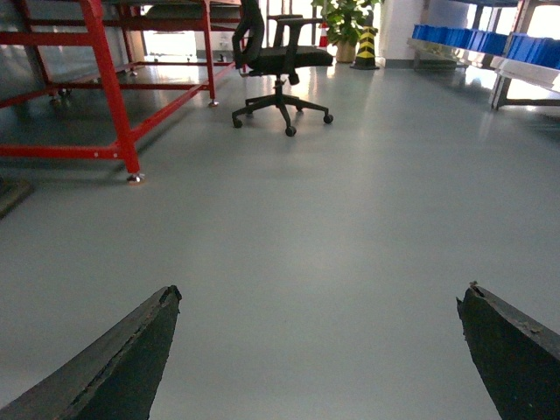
In camera coordinates, the surface at 103,378 has a depth of 70 mm.
The real-world distance between the surface at 537,354 and the surface at 484,283 is approximately 1040 mm.
In this image, the depth of the surface at 497,371 is roughly 85 mm.
The depth of the surface at 151,384 is 88 mm.
Weighing the surface at 537,354 against the surface at 243,123 for camera distance, the nearer is the surface at 537,354.
The surface at 497,371 and the surface at 468,273 sit about 1047 mm from each other.
Along the camera's viewing axis, the surface at 484,283 is 970 mm out.
The actual distance between the surface at 103,378 and the surface at 243,123 is close to 2293 mm.
